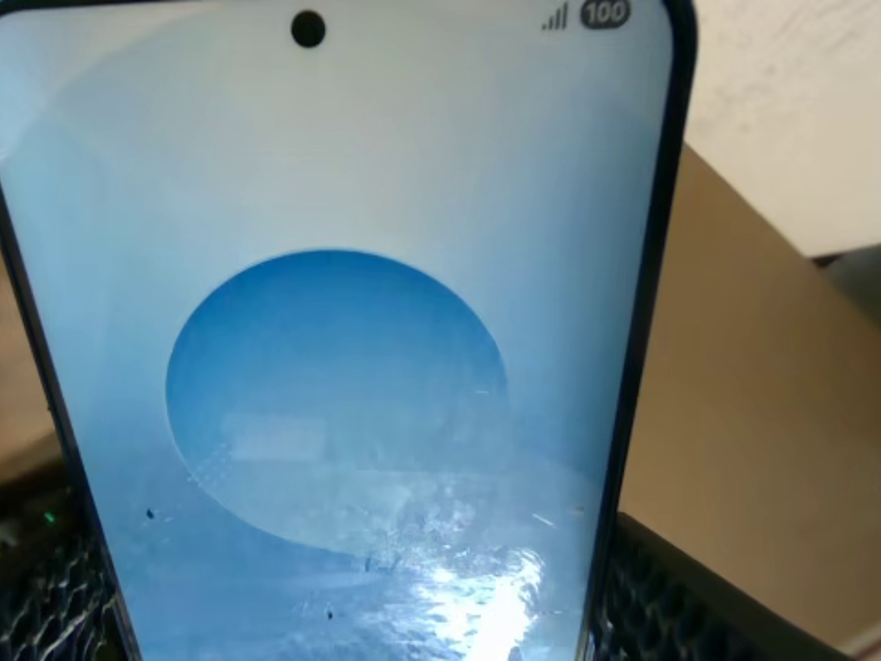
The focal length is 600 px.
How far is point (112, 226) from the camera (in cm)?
7.1
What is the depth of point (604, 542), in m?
0.09
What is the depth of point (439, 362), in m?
0.08
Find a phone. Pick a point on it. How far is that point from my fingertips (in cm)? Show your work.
Where the fingertips would meet: pixel (346, 542), depth ≈ 9.5 cm
Phone: pixel (331, 191), depth ≈ 6.9 cm
Forward = object depth - fingertip depth = 6.9 - 9.5 = -2.6 cm
Right of the fingertips ≈ -0.2 cm
Down from the fingertips ≈ -5.0 cm
Distance = √(forward² + right² + down²) = √((-2.6)² + (-0.2)² + (-5.0)²) = 5.6 cm
